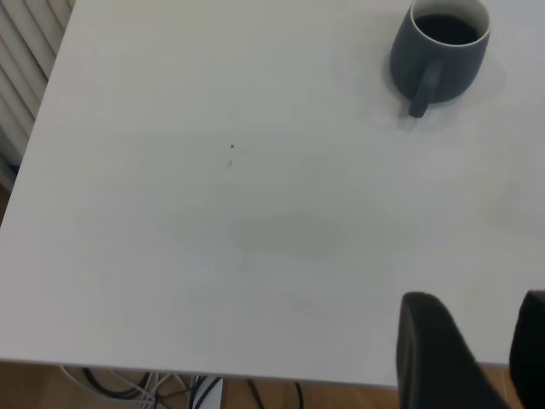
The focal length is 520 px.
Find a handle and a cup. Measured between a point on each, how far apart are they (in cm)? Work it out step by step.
Handle: at (430, 78), depth ~ 51.5 cm
Cup: at (444, 34), depth ~ 55.9 cm
Gap across the image ~ 6.4 cm
Depth gap = 55.9 - 51.5 = 4.4 cm
Distance = sqrt(gap across the image**2 + depth gap**2) = sqrt(6.4**2 + 4.4**2) = 7.8 cm
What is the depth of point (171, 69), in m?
0.598
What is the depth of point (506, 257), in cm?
49.0
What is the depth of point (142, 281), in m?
0.491
